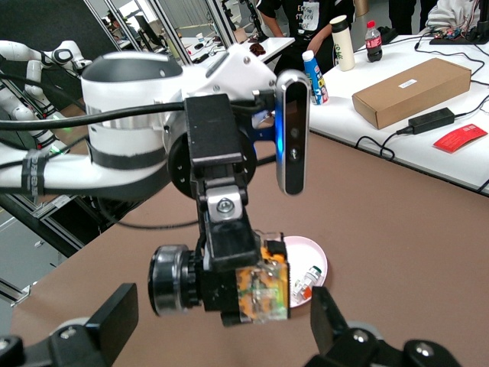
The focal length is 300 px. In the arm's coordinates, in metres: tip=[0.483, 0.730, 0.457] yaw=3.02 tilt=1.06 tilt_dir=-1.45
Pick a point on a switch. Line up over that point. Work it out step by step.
Switch: at (263, 294)
Spot straight below the gripper: (257, 326)
Error right in the image ≈ 0.011 m
Error up in the image ≈ 0.012 m
Image right, in the arm's axes = (cos(yaw), sin(yaw)) = (cos(3.02), sin(3.02)) = (-0.993, 0.121)
Image up, in the arm's axes = (-sin(yaw), cos(yaw)) = (-0.121, -0.993)
Move = error right · image right + error up · image up = 0.011 · (-0.993, 0.121) + 0.012 · (-0.121, -0.993) = (-0.012, -0.011) m
Target = tip + move = (0.483, 0.730) + (-0.012, -0.011) = (0.471, 0.719) m
Length of the move = √((-0.012)² + (-0.011)²) = 0.016 m
Already lined up (within 0.02 m)? 0.016 < 0.02, so yes
